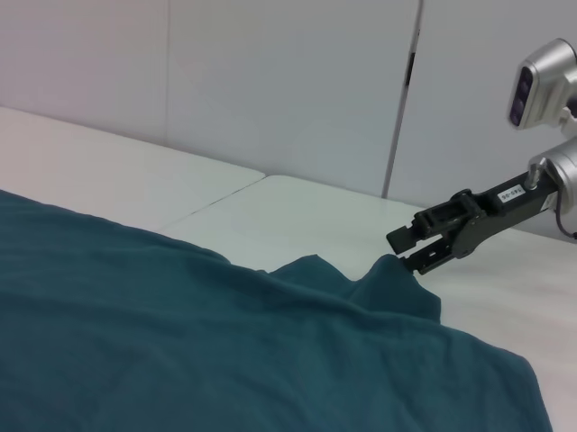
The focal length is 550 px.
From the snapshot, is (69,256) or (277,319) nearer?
(277,319)

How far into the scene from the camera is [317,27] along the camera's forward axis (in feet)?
2.58

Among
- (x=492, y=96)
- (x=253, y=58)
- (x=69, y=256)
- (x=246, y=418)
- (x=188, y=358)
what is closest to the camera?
(x=246, y=418)

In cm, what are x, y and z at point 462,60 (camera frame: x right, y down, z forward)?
(23.5, -20.9, 72.3)

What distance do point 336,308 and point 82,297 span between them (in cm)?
21.0

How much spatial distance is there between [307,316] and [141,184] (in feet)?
1.24

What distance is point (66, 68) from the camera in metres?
0.98

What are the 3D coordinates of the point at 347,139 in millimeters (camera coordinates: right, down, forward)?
(96, -119, 815)

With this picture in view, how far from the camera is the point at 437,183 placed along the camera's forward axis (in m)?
0.78

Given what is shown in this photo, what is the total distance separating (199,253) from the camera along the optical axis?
1.783ft

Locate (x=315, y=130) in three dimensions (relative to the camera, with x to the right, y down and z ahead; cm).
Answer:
(4.9, -13.7, 83.1)

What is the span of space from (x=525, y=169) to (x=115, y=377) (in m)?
0.59

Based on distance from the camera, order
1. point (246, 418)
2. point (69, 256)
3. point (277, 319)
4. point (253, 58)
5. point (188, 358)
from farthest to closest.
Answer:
point (253, 58) → point (69, 256) → point (277, 319) → point (188, 358) → point (246, 418)

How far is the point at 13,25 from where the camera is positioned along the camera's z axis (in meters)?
1.00

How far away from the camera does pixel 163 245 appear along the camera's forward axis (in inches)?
22.04

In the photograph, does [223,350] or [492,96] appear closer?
[223,350]

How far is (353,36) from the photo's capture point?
76.8 cm

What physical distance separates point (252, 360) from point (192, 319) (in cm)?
6.9

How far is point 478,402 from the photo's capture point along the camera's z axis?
0.38 metres

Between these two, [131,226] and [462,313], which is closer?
[462,313]

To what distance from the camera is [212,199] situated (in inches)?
28.45

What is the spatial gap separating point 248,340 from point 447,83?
0.49 metres

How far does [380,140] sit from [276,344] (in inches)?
17.88
